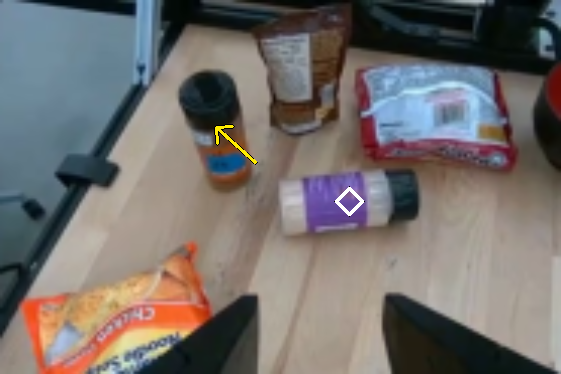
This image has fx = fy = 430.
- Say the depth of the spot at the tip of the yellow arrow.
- The spot at the tip of the yellow arrow sits about 12.8 inches away.
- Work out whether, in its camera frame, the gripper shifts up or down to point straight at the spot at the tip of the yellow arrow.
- That's a move up.
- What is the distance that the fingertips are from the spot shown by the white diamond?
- approx 9.4 inches
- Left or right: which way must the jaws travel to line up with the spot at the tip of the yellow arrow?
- Left, that's it.
